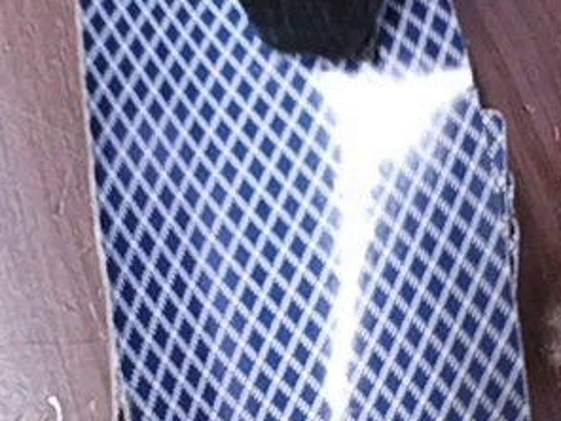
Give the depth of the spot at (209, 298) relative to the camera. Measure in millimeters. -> ~85mm.
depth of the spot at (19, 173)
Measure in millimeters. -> ~110mm.
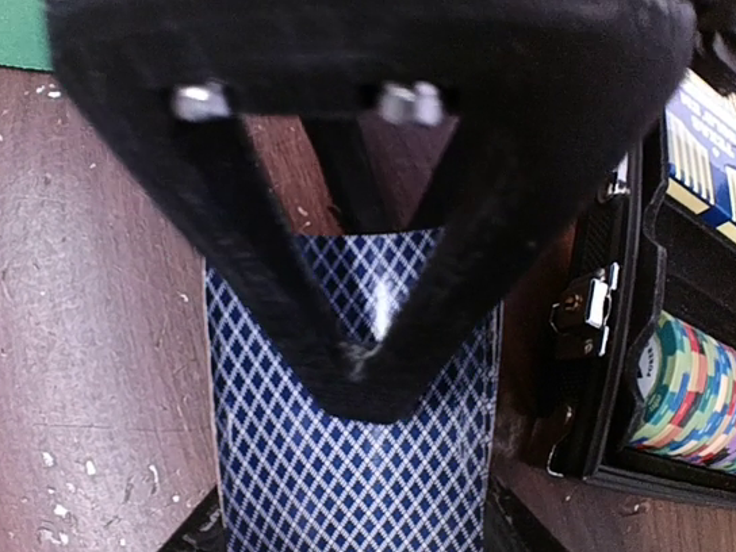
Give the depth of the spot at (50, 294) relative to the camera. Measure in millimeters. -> ~109mm.
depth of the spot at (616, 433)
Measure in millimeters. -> ~101mm.
